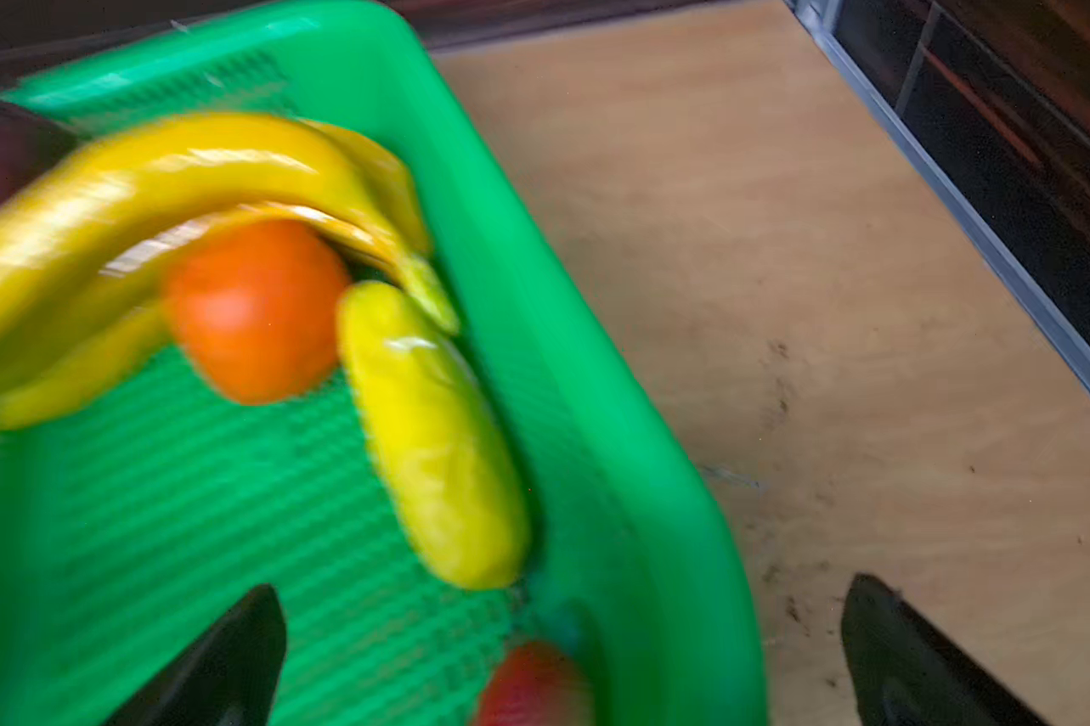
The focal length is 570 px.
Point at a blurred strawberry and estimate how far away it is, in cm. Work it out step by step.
Location: (531, 716)
Edges: (471, 720), (595, 720)
Apparent size = 595 - 471 = 124 px
Real size: about 3.5 cm
Depth = focal length * real size / apparent size = 570 * 3.5 / 124 = 16.1 cm
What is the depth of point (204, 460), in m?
0.250
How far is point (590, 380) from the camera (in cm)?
15.3
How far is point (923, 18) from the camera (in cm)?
37.1
